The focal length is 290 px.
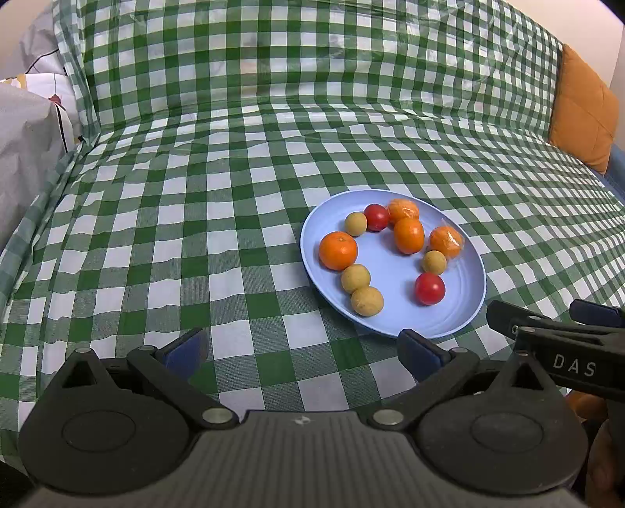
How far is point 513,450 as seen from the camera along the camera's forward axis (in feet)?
0.128

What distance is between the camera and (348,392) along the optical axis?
20.6cm

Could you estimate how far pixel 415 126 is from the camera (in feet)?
1.715

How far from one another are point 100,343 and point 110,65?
1.714 feet

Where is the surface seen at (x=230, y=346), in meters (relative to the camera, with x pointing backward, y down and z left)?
(-0.224, 0.068, 0.061)

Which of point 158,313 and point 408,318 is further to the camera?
point 408,318

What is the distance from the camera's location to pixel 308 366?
219 mm

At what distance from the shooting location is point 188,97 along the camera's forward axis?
0.479 m

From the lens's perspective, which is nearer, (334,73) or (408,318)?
(408,318)

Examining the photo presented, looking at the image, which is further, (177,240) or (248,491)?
(177,240)

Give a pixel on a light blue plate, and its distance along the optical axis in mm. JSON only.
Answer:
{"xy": [461, 316], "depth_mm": 246}

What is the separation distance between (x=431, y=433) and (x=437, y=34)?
0.783 meters

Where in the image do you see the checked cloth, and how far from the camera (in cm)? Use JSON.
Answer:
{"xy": [175, 234], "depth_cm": 30.4}

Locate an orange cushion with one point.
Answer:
(582, 113)

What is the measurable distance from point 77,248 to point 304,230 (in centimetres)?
26.9

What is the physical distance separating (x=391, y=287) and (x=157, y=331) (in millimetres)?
222

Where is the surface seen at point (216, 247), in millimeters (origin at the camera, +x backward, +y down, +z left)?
(-297, -15, 93)

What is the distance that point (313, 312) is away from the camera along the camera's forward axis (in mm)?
252

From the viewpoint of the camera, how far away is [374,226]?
0.318 meters

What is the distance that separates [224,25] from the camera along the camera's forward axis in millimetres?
401
